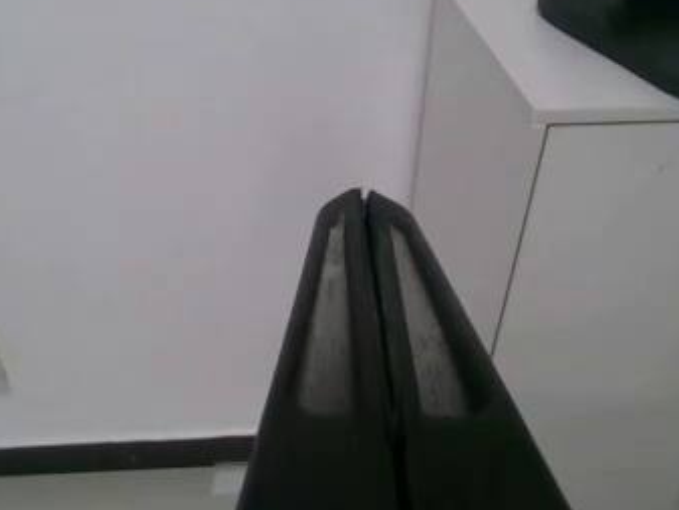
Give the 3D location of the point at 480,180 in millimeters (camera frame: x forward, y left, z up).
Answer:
(450, -94, 51)

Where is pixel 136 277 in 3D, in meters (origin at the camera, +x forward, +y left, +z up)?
(0.705, 0.221, -0.023)

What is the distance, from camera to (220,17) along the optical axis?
54.1 cm

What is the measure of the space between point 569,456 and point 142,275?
17.78 inches

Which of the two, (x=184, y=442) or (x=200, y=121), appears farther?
(x=184, y=442)

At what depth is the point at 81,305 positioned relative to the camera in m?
0.72

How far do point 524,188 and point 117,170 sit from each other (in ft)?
1.31

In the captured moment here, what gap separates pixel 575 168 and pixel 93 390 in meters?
0.66

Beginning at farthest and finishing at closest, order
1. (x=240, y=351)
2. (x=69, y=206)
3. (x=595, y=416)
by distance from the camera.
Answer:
(x=240, y=351) > (x=69, y=206) > (x=595, y=416)

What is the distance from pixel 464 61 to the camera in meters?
0.47

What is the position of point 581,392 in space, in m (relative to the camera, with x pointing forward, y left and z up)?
(0.500, -0.178, -0.101)

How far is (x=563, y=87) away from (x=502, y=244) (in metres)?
0.10

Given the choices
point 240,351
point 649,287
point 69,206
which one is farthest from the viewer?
point 240,351

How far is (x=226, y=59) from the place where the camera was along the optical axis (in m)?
0.56

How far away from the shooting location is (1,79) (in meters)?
0.55

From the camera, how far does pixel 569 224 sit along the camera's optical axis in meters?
0.39

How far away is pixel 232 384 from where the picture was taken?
835 millimetres

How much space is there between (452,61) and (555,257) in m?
0.18

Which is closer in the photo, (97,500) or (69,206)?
(69,206)

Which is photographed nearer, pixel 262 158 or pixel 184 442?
pixel 262 158

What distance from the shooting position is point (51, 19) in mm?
524

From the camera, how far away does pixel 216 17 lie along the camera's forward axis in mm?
540

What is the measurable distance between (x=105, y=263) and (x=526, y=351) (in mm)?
443
